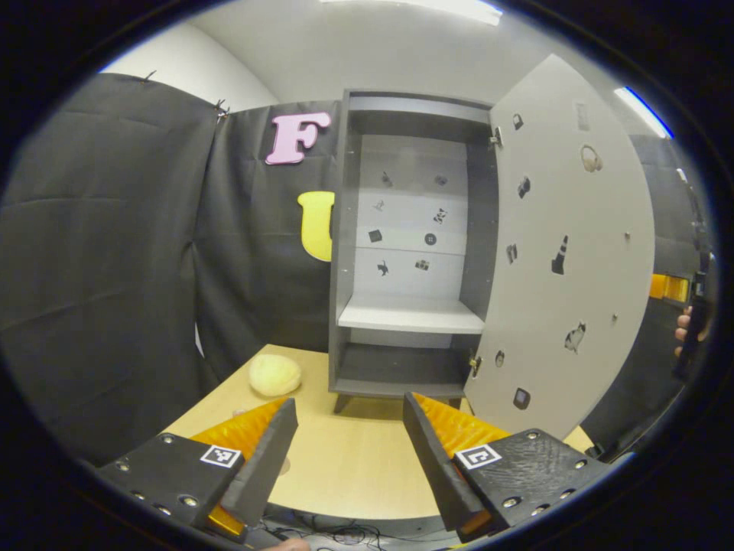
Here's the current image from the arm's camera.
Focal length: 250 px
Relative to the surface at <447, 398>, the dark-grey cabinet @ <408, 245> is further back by 29.1 cm.
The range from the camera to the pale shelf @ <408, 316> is 61.0 cm.
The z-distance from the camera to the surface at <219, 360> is 105.0 cm.
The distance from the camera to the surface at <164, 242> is 75.9 cm.
